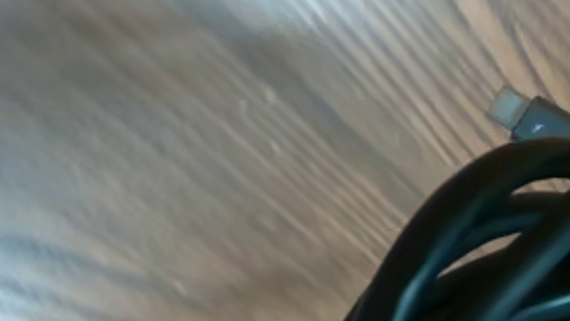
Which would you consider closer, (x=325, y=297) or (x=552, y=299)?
(x=552, y=299)

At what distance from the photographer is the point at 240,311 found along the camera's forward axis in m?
0.263

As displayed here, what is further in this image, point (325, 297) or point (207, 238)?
point (325, 297)

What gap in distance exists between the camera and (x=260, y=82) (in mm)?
238

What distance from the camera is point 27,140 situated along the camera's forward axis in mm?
224

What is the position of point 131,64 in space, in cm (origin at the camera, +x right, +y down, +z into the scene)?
(-5.0, -3.1, 22.5)

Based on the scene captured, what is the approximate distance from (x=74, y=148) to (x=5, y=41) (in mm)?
39

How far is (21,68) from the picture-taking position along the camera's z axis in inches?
8.55

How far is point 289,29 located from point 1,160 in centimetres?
10.5

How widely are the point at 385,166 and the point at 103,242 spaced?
0.359ft

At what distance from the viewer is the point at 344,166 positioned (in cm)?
25.6

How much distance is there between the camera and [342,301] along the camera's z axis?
0.274 meters

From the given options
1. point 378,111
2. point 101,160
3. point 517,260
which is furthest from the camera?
point 378,111

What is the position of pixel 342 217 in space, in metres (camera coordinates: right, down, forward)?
(0.023, 0.023, 0.262)

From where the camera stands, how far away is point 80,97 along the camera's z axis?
0.736ft

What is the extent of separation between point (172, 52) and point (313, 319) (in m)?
0.122

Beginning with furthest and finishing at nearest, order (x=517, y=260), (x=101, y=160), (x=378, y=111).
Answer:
1. (x=378, y=111)
2. (x=101, y=160)
3. (x=517, y=260)

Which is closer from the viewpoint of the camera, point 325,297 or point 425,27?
point 425,27

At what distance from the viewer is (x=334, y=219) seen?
0.859 ft

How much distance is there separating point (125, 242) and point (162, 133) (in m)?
0.042

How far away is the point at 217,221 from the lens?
0.818 ft

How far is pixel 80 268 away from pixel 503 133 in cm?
17.3

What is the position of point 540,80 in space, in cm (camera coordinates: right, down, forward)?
(10.4, -3.2, 26.7)
